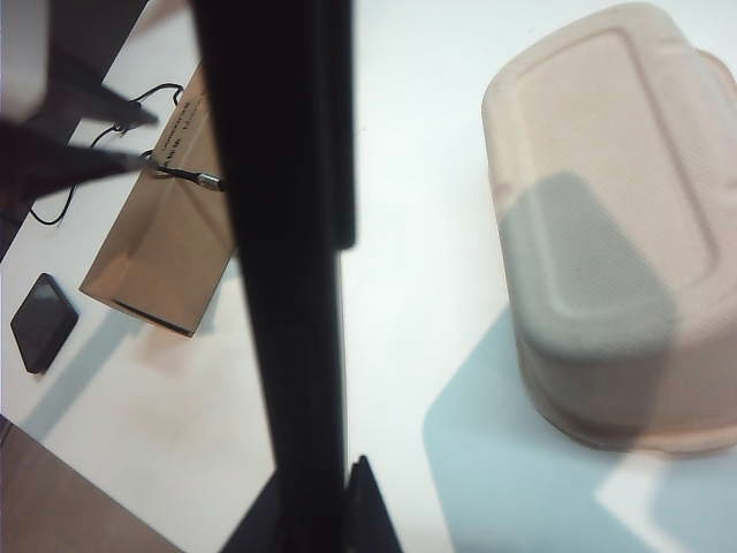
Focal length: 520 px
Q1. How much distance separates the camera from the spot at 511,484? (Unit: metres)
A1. 0.213 metres.

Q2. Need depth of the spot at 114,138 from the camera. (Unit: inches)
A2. 29.0 inches.

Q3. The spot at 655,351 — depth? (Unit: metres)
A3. 0.158 metres.

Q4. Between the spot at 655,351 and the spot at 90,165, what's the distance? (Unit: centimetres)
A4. 28.9 centimetres.

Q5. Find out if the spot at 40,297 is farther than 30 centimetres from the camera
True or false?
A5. True.

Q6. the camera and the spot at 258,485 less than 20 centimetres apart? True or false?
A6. False.

